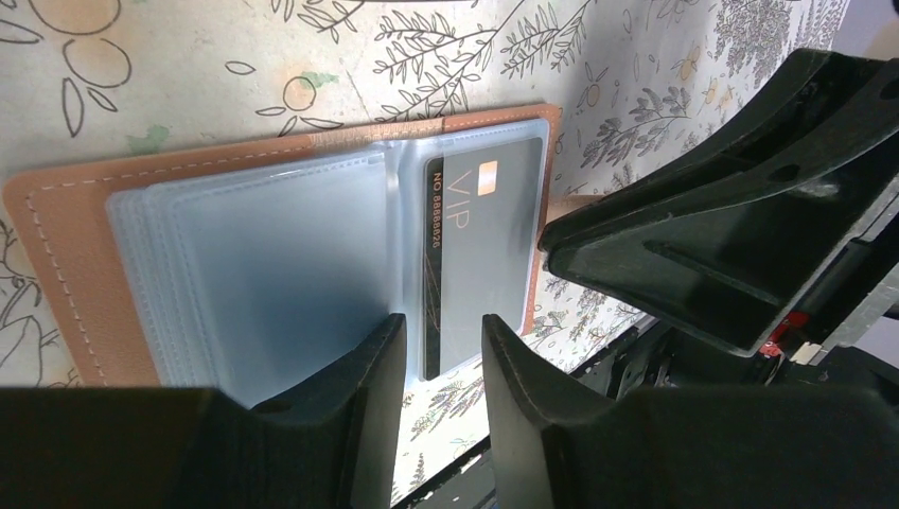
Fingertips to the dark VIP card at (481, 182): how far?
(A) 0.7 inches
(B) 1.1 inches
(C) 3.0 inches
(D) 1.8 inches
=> (D)
